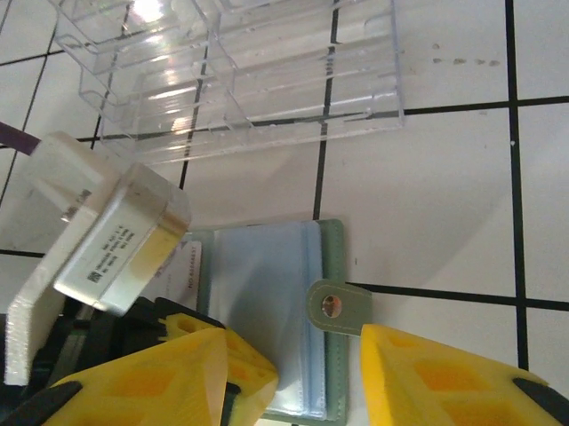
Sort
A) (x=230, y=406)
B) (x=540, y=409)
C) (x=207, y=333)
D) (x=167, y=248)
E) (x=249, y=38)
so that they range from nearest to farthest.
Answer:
(x=540, y=409), (x=207, y=333), (x=167, y=248), (x=230, y=406), (x=249, y=38)

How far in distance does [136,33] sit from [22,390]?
0.29 metres

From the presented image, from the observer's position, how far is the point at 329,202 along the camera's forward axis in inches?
7.92

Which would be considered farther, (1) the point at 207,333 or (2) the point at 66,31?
(2) the point at 66,31

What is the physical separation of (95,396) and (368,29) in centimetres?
23.6

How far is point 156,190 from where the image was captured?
0.359 ft

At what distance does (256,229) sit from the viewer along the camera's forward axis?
0.21 metres

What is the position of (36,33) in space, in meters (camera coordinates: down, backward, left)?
(-0.195, -0.369, 0.262)

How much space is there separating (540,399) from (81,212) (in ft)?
0.37

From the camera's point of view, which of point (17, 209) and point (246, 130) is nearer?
point (246, 130)

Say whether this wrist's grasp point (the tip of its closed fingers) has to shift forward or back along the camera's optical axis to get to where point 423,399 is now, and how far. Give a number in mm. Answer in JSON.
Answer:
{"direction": "back", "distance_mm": 36}

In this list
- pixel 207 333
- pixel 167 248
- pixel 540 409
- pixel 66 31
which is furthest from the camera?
pixel 66 31

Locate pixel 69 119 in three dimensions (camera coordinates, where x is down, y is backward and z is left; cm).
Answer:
(-8.7, -31.0, 19.1)

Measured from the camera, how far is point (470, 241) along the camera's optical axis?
17.0 centimetres

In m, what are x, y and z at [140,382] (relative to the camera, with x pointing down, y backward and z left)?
(0.034, -0.071, 0.029)

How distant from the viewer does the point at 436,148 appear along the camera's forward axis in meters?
0.19

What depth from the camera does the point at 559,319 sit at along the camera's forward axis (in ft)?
0.49

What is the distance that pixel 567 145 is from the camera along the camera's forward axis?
165 mm

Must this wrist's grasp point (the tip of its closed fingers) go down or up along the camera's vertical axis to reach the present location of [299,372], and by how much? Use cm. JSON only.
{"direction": "down", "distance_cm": 4.1}

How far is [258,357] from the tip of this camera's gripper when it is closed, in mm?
91

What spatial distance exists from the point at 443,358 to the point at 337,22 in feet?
0.74

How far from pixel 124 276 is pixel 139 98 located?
0.22 meters

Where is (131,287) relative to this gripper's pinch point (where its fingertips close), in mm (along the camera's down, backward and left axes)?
(-13, -16, 50)

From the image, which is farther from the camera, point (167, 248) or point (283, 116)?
point (283, 116)

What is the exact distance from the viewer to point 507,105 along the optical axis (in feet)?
0.59

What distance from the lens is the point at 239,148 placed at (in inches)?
9.19

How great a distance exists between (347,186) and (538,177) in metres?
0.09
